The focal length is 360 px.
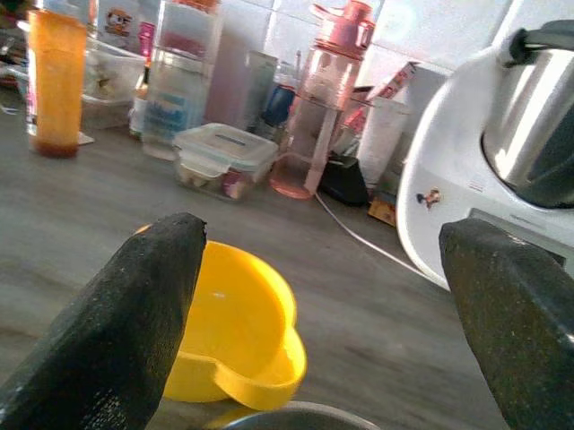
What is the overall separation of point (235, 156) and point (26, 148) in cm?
24.3

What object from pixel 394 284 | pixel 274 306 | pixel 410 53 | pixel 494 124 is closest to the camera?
pixel 274 306

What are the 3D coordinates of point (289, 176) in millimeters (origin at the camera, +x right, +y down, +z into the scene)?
(2, -50, 541)

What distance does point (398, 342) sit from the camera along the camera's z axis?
310 millimetres

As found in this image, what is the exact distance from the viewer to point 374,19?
0.62 m

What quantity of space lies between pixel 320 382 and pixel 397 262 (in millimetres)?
244

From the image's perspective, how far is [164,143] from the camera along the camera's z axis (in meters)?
0.53

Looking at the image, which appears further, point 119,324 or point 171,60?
point 171,60

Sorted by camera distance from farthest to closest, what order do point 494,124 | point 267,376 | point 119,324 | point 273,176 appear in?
point 273,176 → point 494,124 → point 267,376 → point 119,324

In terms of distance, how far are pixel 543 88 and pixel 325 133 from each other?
0.26 meters

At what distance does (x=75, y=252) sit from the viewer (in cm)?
28.7

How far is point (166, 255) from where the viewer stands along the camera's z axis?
0.242ft

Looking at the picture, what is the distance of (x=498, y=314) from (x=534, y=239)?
1.311ft

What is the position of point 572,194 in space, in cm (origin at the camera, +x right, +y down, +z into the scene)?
(32.3, -1.6, 40.9)

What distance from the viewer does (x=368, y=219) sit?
1.811 feet

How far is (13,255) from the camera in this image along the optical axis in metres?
0.26

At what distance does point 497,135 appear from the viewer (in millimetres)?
452

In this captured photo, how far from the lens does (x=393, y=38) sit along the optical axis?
0.63m

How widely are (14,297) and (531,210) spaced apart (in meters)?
0.50

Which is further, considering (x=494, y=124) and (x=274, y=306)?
(x=494, y=124)

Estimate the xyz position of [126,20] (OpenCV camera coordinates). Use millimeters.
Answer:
(-286, -334, 636)

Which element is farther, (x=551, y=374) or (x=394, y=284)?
(x=394, y=284)
